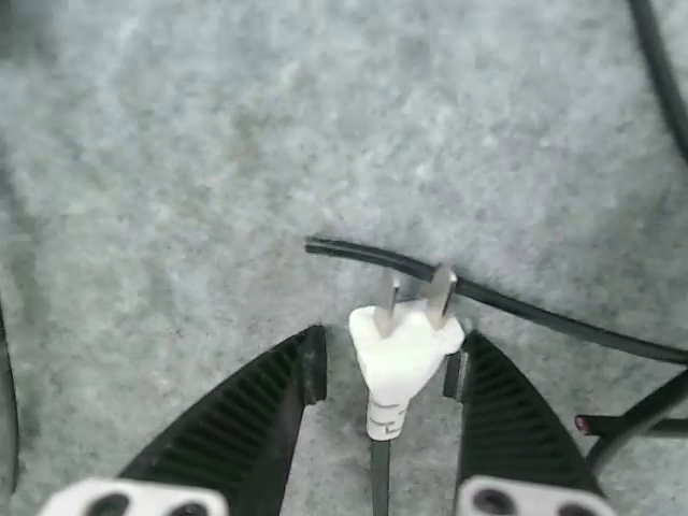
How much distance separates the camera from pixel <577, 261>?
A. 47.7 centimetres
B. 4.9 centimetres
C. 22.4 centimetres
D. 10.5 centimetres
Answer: D.
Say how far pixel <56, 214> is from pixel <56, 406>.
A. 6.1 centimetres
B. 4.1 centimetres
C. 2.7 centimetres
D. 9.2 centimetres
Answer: A.
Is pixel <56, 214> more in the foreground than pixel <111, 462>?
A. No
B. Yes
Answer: B.
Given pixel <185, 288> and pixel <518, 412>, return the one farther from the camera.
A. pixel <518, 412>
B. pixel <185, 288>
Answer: B.
